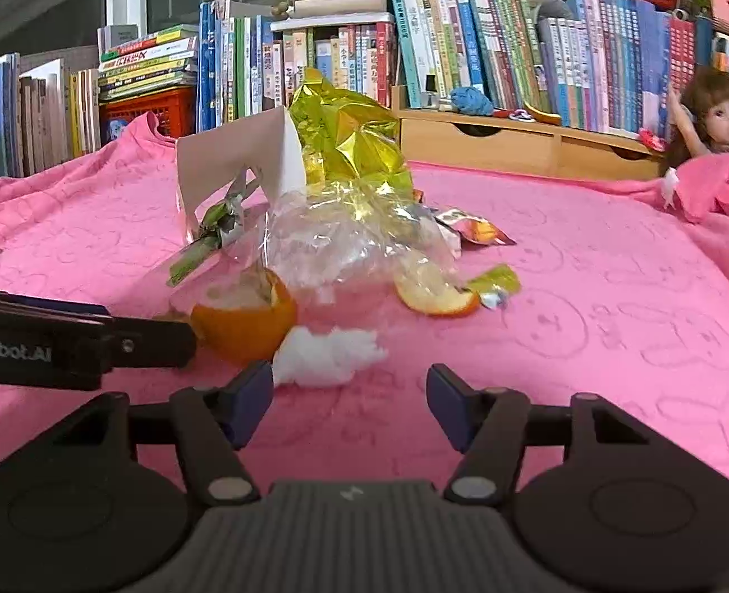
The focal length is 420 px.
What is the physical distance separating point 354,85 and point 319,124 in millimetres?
369

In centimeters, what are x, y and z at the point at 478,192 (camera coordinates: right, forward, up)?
(13.7, 47.9, 12.3)

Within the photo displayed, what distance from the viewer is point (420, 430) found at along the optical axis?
0.181m

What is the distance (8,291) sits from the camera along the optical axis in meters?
0.273

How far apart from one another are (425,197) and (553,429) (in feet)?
1.323

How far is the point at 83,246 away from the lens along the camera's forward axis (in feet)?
1.147

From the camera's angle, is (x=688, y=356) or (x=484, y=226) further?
(x=484, y=226)

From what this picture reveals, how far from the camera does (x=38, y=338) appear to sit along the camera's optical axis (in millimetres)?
95

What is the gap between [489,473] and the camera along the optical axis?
6.2 centimetres

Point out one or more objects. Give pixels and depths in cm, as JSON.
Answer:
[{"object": "tissue wad", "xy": [325, 354], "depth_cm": 19.9}, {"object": "snack wrapper", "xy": [476, 230], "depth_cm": 32.3}, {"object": "orange peel cup", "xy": [246, 320], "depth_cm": 20.6}]

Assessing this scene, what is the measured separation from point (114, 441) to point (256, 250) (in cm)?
20.6

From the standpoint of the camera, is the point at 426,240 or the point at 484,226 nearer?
the point at 426,240

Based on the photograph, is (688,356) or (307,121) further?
(307,121)

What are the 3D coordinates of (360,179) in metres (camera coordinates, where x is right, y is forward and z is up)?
(-0.003, 0.294, 0.084)

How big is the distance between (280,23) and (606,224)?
0.567 m

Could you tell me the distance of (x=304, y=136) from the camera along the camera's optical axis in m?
0.299

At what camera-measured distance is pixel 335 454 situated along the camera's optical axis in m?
0.170

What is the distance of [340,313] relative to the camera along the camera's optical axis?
0.860ft
